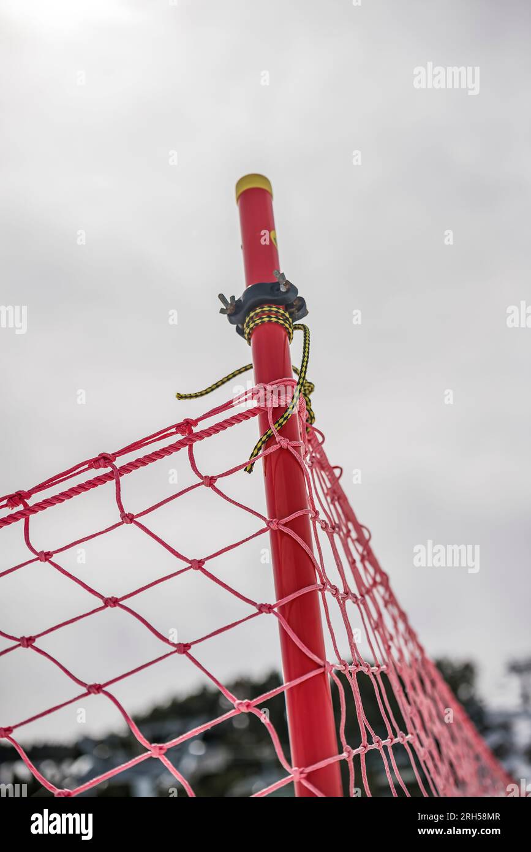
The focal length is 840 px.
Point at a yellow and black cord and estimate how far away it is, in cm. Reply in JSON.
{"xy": [299, 371], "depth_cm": 73.8}
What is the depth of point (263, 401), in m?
0.698
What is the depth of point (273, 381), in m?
0.708
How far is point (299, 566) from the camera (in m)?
0.639
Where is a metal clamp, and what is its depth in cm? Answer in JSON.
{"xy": [264, 298], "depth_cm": 74.2}
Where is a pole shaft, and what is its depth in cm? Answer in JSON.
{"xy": [283, 504], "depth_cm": 66.1}
